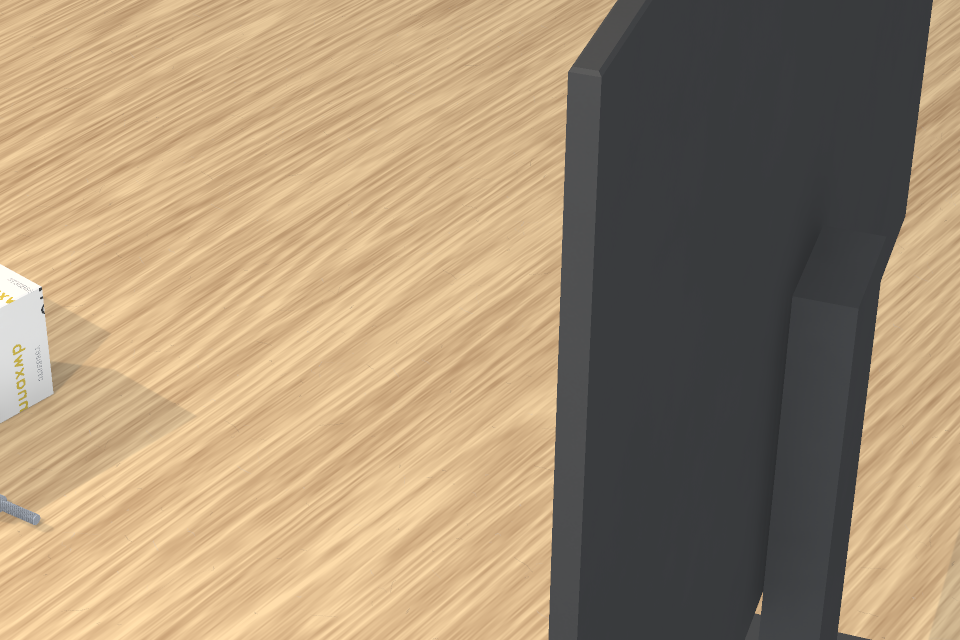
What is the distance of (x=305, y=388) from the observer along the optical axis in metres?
1.311

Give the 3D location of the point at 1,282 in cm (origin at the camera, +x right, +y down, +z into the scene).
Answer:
(-25.9, -2.0, 126.6)

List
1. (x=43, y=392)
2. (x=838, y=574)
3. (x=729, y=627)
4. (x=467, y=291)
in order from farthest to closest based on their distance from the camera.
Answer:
(x=467, y=291), (x=43, y=392), (x=838, y=574), (x=729, y=627)

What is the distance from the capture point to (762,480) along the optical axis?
0.903 meters

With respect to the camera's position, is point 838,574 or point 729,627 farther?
point 838,574

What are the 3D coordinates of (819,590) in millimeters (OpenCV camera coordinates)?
(137, 109, 944)

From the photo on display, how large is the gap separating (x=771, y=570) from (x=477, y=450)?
34.0 centimetres

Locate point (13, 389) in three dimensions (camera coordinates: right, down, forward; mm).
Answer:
(-254, 38, 1277)

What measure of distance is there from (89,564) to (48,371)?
0.154 metres

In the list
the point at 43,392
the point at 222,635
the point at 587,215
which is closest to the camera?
the point at 587,215

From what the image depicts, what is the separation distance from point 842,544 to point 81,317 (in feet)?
1.837

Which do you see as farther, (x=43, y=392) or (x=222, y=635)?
(x=43, y=392)

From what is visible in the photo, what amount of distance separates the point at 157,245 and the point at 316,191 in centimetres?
11.6

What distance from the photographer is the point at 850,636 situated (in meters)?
1.124

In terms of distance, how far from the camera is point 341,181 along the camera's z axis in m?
1.507

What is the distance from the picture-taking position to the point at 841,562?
3.224 feet

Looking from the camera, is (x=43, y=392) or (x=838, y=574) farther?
(x=43, y=392)

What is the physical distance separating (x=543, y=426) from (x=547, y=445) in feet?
0.058

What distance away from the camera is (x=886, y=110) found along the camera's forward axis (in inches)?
41.63

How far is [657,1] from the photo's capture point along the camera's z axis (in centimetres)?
57.4

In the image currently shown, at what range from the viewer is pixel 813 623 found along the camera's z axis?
954 millimetres

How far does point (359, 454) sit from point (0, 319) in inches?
8.06

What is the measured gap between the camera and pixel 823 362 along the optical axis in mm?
887
